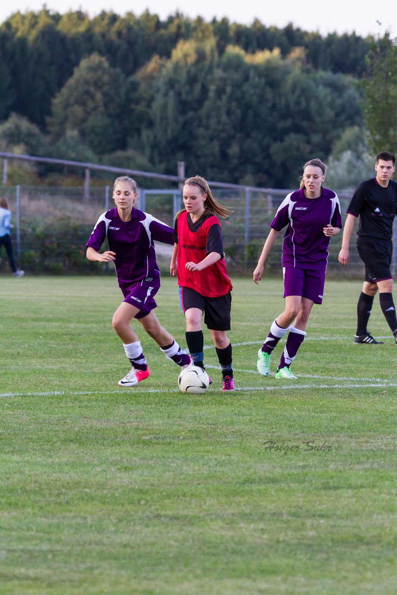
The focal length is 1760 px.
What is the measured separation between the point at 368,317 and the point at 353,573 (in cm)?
1436

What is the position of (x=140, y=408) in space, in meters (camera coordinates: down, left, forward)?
(0.74, 0.39, 11.71)

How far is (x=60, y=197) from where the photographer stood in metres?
54.3

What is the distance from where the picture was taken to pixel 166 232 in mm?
13805

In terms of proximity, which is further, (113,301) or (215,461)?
(113,301)

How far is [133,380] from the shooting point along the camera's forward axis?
1377 cm

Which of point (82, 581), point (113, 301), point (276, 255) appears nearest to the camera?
point (82, 581)

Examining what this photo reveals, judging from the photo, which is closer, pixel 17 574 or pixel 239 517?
pixel 17 574

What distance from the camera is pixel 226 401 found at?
12422mm

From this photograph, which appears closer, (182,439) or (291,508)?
(291,508)

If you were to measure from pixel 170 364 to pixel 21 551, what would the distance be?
34.3 feet

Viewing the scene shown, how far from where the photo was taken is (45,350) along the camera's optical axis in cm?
1806

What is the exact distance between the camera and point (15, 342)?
757 inches

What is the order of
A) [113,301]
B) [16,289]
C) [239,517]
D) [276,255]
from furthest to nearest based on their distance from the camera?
[276,255] → [16,289] → [113,301] → [239,517]

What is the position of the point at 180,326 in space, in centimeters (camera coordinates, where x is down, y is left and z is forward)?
(38, 24, 2311)

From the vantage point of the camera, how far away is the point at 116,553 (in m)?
6.00

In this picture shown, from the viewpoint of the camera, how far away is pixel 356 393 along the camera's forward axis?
1312cm

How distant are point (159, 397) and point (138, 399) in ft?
0.94

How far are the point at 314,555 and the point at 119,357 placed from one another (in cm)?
1129

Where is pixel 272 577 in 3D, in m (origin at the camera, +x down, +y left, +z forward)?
(0.88, -0.23, 5.55)

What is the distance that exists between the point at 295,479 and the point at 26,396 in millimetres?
4818

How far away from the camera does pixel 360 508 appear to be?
23.2ft

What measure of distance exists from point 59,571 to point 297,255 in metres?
9.37
